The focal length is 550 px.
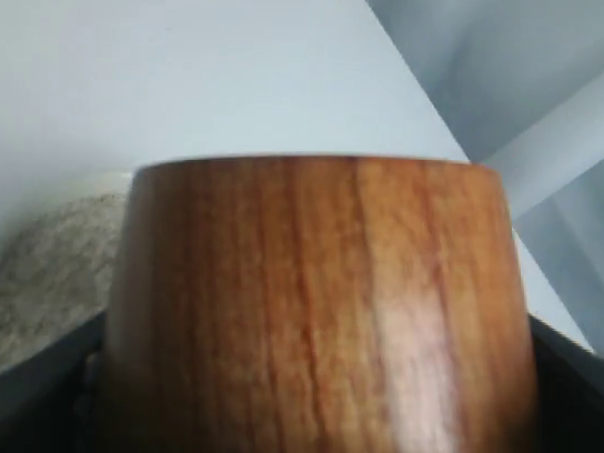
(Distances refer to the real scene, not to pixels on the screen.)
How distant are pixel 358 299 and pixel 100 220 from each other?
0.19 metres

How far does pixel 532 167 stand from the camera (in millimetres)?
526

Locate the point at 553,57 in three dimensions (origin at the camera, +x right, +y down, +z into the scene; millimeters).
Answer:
(245, -165, 534)

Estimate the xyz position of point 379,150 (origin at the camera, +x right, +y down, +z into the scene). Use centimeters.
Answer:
(6.2, -6.1, 43.8)

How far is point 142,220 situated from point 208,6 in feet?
1.27

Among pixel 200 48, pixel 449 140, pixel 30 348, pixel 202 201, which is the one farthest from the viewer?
pixel 449 140

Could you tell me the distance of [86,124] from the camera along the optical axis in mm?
311

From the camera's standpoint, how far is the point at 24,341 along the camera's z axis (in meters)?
0.20

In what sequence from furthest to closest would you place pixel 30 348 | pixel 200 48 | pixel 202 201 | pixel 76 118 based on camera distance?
pixel 200 48 → pixel 76 118 → pixel 30 348 → pixel 202 201

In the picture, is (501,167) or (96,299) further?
(501,167)

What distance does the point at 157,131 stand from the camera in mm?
333

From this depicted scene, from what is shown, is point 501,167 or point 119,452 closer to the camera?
point 119,452

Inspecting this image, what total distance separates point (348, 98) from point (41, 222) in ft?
0.97

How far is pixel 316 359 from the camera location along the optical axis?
72mm

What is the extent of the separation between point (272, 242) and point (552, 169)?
506mm

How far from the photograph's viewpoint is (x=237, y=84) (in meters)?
0.40

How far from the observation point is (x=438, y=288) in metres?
0.08

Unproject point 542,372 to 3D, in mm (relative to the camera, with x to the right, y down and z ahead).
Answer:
(41, 25, 94)

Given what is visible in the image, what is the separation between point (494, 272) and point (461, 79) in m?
0.58

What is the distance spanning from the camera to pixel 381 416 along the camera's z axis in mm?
72

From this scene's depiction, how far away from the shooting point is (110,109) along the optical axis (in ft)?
1.07

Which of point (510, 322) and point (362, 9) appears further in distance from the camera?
point (362, 9)

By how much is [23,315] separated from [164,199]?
0.479 feet
